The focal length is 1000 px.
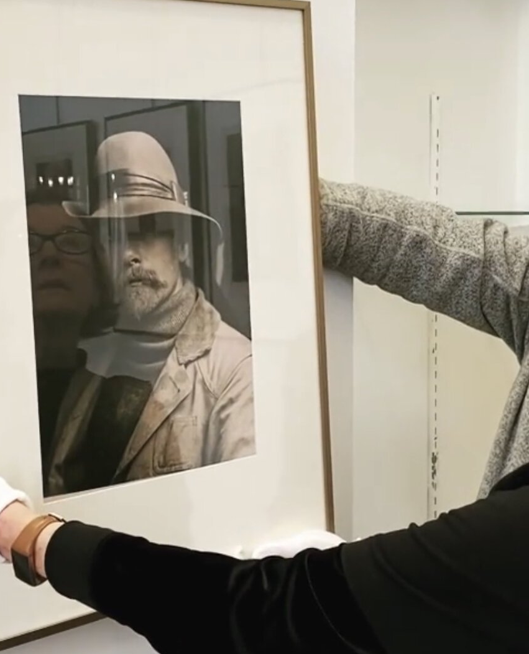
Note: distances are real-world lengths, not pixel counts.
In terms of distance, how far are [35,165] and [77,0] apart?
0.49 feet

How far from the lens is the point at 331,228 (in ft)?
3.68

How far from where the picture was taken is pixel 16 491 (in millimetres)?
817

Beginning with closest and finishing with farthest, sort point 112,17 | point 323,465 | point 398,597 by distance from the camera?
point 398,597 < point 112,17 < point 323,465

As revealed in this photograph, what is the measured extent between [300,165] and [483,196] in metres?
0.72

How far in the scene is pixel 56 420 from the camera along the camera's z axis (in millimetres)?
881

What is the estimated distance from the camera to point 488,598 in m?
0.71

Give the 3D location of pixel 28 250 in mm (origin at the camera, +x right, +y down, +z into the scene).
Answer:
(-197, -64, 846)

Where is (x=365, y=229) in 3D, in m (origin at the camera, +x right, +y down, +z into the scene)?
(0.12, -0.11, 1.15)

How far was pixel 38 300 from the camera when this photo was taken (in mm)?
858

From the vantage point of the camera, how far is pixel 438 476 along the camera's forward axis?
162 cm

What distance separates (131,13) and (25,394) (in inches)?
13.7

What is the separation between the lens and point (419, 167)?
5.14 feet

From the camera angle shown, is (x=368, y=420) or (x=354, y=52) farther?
(x=368, y=420)

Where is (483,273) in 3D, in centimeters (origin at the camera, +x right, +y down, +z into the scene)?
(27, -7, 124)

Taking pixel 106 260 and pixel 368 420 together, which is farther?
pixel 368 420

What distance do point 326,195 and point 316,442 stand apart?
27 centimetres

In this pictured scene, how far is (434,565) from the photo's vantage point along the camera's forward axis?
2.39 feet

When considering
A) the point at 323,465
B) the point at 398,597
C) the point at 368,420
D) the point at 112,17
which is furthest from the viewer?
the point at 368,420

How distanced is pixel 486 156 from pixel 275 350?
0.80 meters

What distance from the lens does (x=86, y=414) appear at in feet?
2.95

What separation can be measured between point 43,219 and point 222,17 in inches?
10.9

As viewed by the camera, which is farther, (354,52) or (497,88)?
(497,88)
